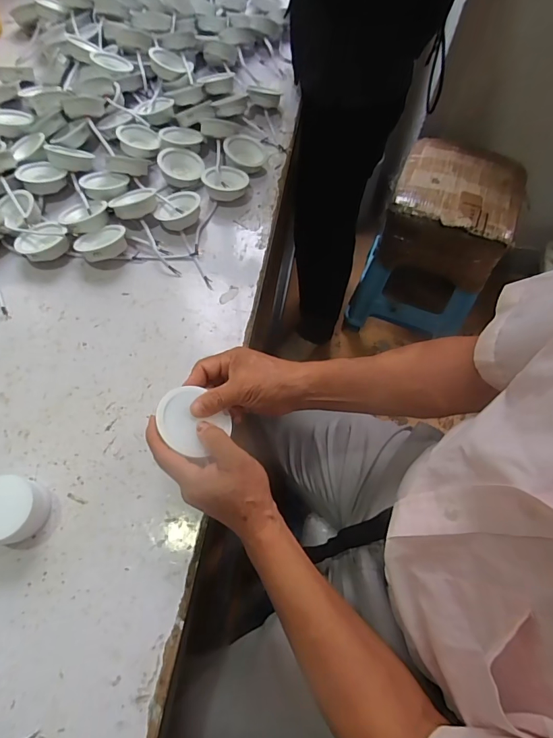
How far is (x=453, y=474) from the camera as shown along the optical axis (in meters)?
0.328

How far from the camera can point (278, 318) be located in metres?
1.304

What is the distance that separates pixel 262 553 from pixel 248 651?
0.798 feet

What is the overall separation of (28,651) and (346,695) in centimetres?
29.0

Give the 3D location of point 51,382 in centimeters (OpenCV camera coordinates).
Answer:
(-27.5, 1.6, 49.5)

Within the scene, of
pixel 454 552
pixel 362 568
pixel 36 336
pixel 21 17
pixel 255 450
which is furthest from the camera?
pixel 21 17

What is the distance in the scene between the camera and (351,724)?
0.293 meters

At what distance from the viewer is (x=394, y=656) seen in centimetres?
33.1

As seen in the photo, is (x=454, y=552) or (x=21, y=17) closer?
(x=454, y=552)

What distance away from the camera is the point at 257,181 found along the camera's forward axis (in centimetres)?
66.7

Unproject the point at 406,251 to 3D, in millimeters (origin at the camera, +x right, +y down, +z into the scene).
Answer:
(344, -310, 1072)

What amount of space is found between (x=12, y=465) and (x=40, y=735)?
249 millimetres

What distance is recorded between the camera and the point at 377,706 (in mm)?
296

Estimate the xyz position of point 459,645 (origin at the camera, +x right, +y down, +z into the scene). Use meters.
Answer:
(0.135, 0.203, 0.297)

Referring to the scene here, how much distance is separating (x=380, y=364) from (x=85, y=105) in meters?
0.641

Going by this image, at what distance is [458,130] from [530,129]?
0.654 ft

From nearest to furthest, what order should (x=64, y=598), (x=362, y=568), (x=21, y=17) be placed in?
1. (x=64, y=598)
2. (x=362, y=568)
3. (x=21, y=17)

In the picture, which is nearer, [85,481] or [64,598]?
[64,598]

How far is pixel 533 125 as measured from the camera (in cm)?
112.0

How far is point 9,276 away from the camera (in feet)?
1.857

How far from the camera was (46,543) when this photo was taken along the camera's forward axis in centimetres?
41.4

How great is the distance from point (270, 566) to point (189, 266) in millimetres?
411

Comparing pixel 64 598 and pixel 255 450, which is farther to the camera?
pixel 255 450
